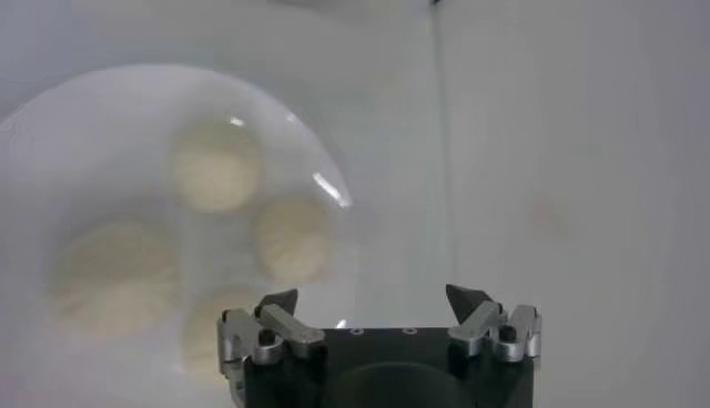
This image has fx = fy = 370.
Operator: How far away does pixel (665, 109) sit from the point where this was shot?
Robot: Somewhere near 0.370 meters.
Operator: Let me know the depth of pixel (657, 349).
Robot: Around 0.374 meters.
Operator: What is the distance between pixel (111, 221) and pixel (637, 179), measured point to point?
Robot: roughly 0.500 meters
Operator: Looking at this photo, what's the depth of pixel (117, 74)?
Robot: Roughly 0.273 meters from the viewpoint.
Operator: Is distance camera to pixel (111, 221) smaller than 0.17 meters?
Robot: No.
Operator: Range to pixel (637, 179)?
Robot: The depth is 0.387 meters.
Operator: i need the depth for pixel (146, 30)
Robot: It's 0.309 meters away.
